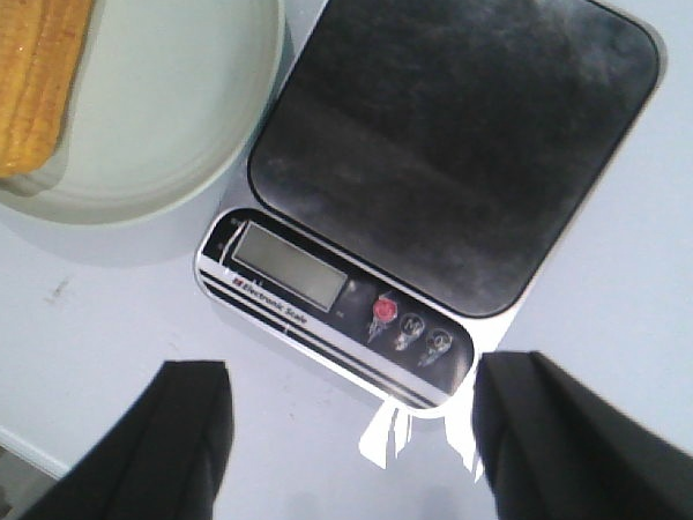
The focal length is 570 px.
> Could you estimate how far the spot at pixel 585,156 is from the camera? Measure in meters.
0.239 meters
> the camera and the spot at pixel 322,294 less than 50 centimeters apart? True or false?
true
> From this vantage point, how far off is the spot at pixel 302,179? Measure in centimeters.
25.2 centimeters
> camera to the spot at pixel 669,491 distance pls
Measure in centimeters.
7.0 centimeters
